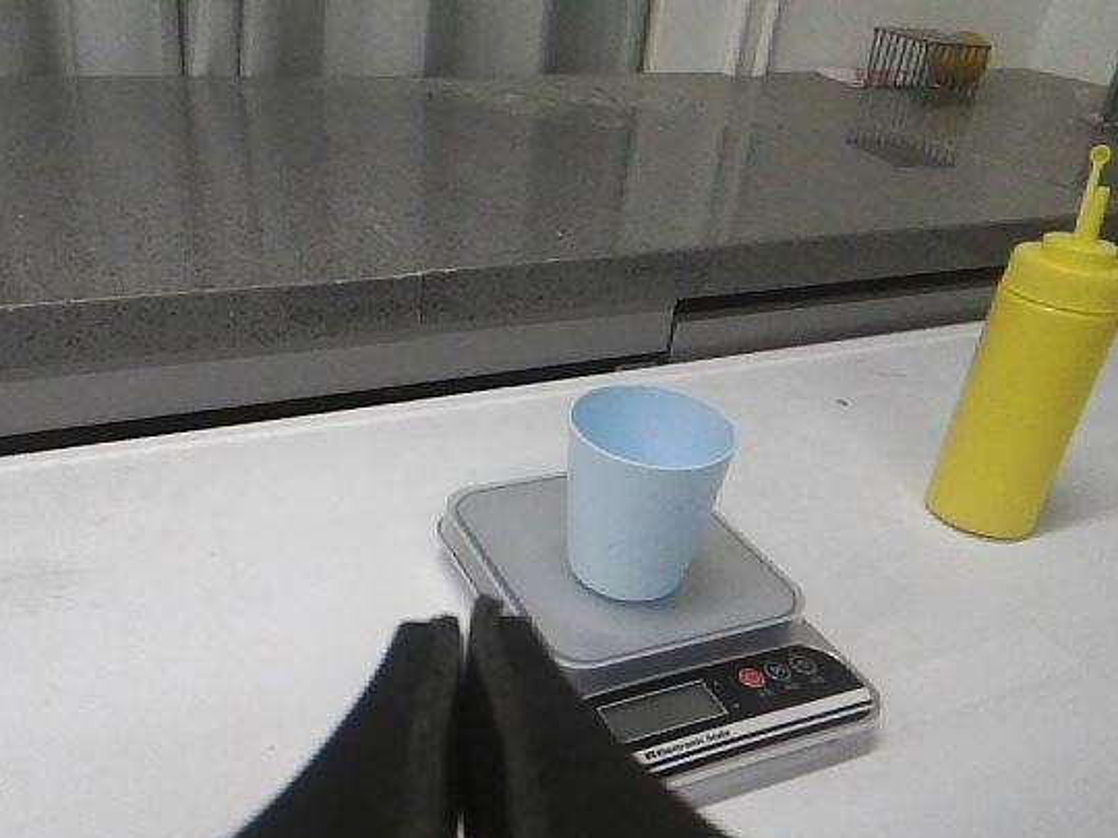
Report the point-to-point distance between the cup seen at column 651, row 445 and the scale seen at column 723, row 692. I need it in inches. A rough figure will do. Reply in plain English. That's roughly 5 inches.
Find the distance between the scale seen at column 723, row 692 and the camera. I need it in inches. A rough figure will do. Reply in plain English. Approximately 18 inches.
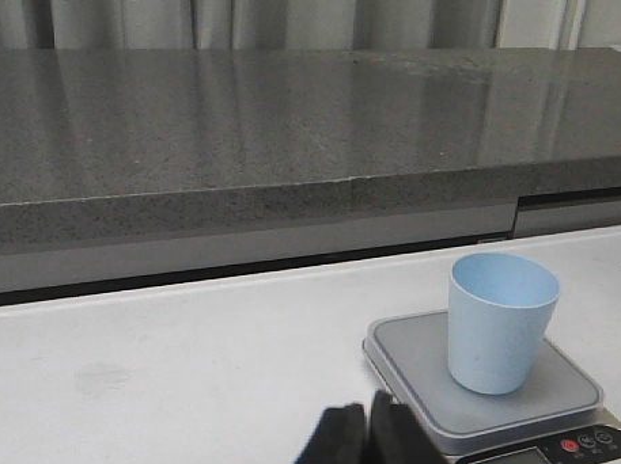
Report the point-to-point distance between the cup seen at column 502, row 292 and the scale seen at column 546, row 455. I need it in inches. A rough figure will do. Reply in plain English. That's roughly 5 inches.
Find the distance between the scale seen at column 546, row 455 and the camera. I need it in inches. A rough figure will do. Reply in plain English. Approximately 18 inches.
